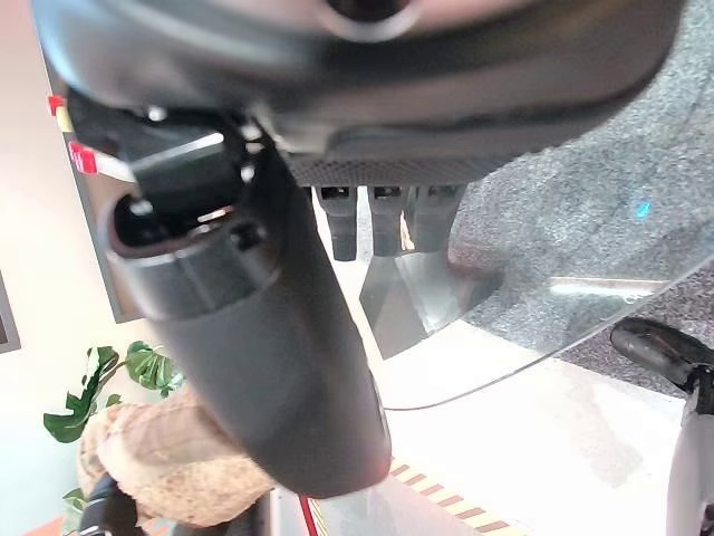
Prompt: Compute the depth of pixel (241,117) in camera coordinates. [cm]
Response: 5.2 centimetres

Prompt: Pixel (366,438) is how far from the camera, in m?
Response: 0.092 metres

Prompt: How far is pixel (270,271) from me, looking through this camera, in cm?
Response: 5.8 centimetres

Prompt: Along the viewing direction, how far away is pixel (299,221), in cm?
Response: 6.5 centimetres

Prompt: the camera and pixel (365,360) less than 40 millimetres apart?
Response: no

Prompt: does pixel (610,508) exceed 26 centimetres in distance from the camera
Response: yes

